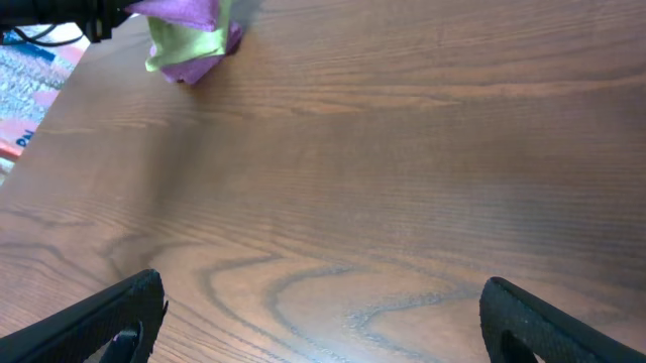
the surface at x=365, y=203 depth value: 329mm
the surface at x=498, y=203 depth value: 276mm
the surface at x=562, y=198 depth value: 257mm
